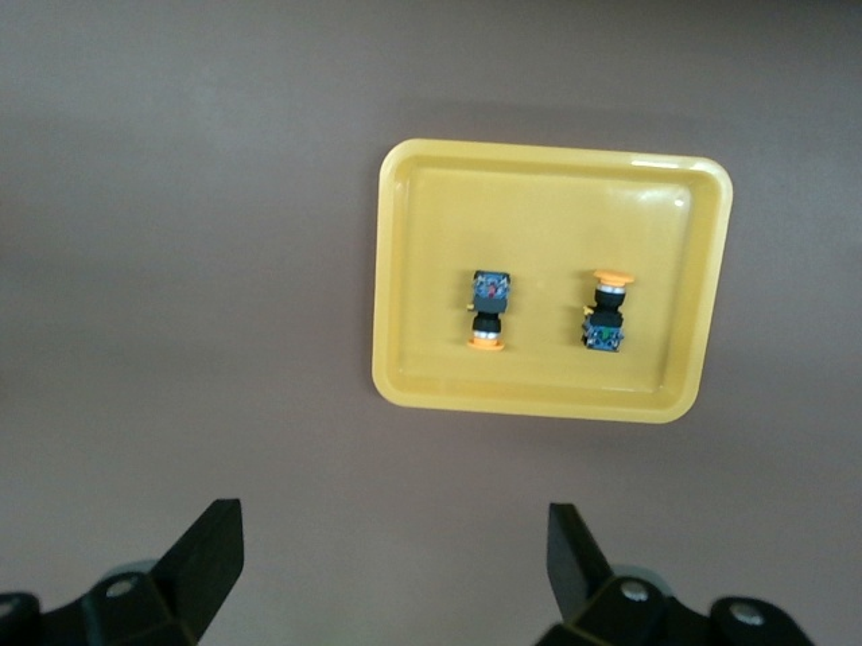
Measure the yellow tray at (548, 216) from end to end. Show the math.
Real span ≈ 33.1 cm
Endpoints: (376, 270), (714, 292)
Span in pixels = √((714 - 376)² + (292 - 270)²) = 339 px
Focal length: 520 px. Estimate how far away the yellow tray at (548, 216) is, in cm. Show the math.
Distance from the camera = focal length × real span / span in pixels = 520 × 33.1 / 339 = 50.8 cm
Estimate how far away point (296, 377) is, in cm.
56.3
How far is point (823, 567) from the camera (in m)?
0.592
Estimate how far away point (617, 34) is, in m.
0.484
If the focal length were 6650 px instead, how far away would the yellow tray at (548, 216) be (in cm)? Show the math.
Distance from the camera = focal length × real span / span in pixels = 6650 × 33.1 / 339 = 649.3 cm
